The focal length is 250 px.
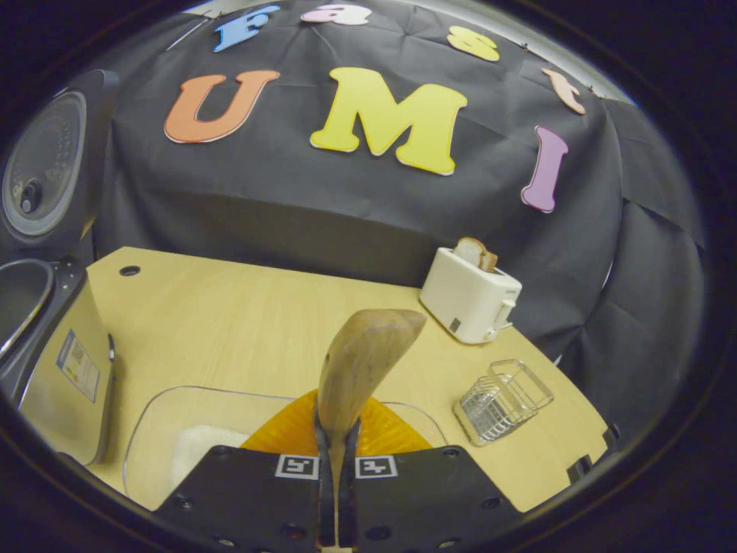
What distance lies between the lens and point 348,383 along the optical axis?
87 mm

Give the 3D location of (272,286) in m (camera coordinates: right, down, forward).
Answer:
(-0.200, 0.020, 0.506)

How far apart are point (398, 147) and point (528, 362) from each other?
633 millimetres

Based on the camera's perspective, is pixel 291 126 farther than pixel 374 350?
Yes

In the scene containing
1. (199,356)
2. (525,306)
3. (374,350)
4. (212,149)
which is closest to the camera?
(374,350)

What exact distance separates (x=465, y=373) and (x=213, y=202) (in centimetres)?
72.0

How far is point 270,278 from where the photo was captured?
21.21 inches

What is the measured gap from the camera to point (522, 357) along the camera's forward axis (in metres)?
0.468

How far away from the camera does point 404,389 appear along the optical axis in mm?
308

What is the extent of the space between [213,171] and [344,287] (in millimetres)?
491

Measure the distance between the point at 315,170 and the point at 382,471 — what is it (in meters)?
0.626

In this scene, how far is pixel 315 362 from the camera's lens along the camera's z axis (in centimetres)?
31.6

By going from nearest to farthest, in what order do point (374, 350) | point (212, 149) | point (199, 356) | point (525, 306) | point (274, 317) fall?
point (374, 350), point (199, 356), point (274, 317), point (212, 149), point (525, 306)

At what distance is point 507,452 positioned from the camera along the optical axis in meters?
0.209

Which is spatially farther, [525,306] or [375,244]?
[525,306]

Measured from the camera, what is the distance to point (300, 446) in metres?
0.075

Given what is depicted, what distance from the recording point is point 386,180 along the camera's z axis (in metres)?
0.573

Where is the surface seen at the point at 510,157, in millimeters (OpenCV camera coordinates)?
(401, -377, 540)

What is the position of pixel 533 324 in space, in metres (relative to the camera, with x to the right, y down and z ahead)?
(0.585, 0.167, 0.731)

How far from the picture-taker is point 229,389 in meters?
0.222

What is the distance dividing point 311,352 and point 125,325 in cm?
30.5

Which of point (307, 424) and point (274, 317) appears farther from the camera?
point (274, 317)

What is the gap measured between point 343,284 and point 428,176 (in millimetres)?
372
